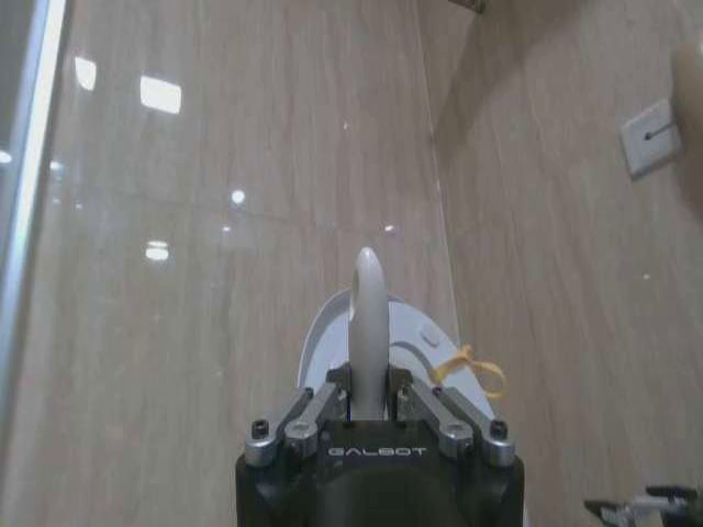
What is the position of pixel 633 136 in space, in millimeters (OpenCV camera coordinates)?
(599, -218, 757)

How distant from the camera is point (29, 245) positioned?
2.229 ft

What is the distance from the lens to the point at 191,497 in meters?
0.70

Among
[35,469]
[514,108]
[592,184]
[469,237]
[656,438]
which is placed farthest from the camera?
[469,237]

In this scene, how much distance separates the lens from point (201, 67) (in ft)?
3.17

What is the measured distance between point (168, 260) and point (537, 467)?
972 mm

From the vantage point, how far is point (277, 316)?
0.89m

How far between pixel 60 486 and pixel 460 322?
100.8 centimetres

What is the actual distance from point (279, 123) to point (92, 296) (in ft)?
1.88

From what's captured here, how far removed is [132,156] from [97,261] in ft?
0.67

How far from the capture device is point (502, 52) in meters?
1.10

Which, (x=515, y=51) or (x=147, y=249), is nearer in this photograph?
(x=147, y=249)

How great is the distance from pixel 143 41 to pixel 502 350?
1.15 meters

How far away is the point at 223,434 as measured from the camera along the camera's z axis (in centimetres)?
75.9

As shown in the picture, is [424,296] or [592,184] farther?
[424,296]

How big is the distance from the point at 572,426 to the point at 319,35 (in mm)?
1151

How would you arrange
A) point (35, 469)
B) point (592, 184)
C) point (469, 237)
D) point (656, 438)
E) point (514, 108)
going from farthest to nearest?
point (469, 237) > point (514, 108) > point (592, 184) > point (656, 438) > point (35, 469)

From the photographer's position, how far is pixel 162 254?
798 mm

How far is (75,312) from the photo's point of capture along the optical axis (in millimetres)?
693

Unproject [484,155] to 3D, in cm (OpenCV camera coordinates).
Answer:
(41.3, -27.6, 112.4)

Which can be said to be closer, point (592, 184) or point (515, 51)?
point (592, 184)

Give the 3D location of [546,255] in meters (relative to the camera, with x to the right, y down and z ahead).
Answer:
(0.497, -0.032, 0.920)

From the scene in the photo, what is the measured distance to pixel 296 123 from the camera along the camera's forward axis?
1.07 m
